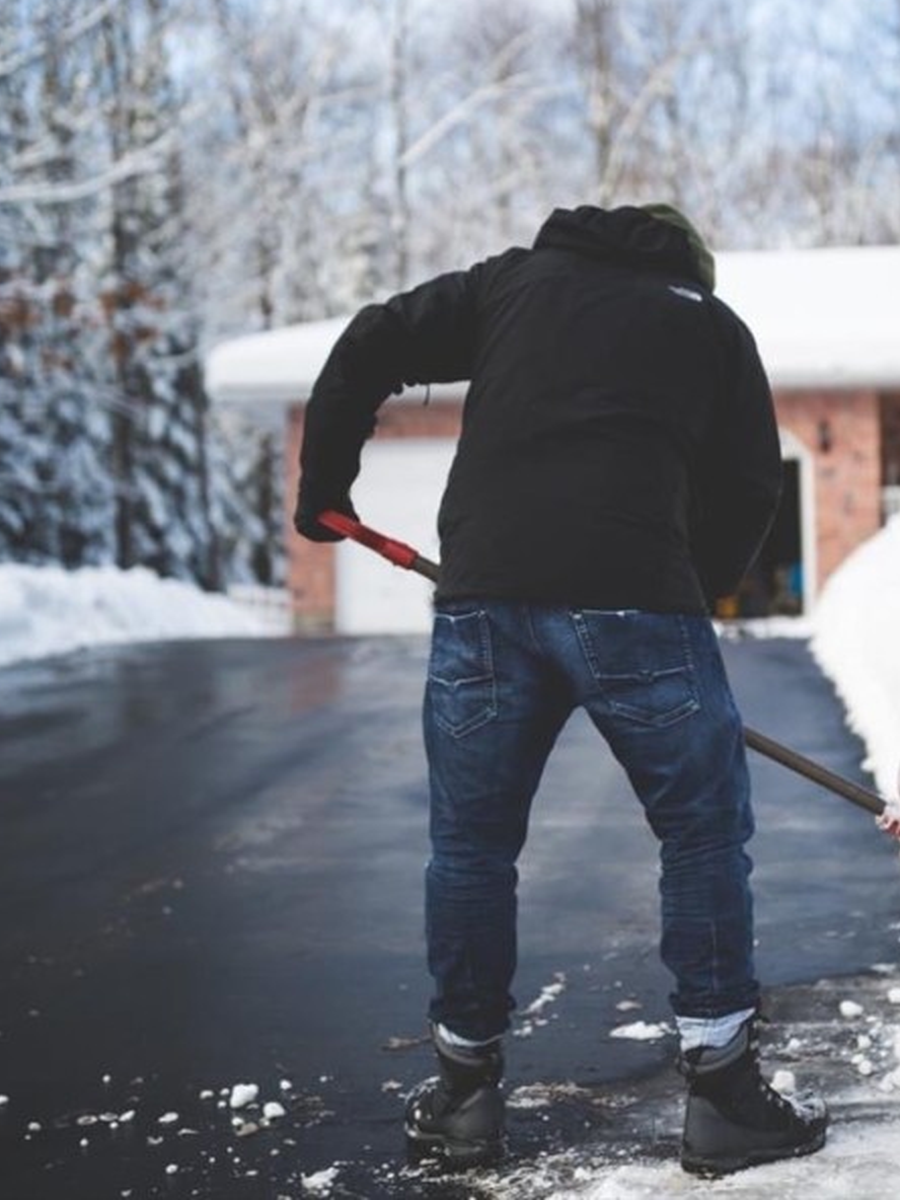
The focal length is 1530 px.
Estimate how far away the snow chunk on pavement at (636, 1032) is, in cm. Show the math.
Endpoints: (611, 1030), (668, 1033)
Actual span ≈ 12.8 cm
Span in pixels = sqrt((668 - 611)^2 + (1033 - 1030)^2) = 57 px
Distance = focal length * actual span / span in pixels = 1530 * 12.8 / 57 = 343.6 cm
